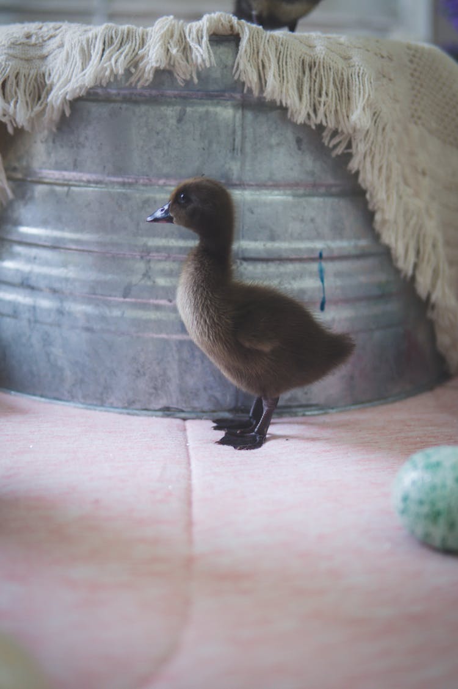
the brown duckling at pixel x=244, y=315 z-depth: 59.9 centimetres.
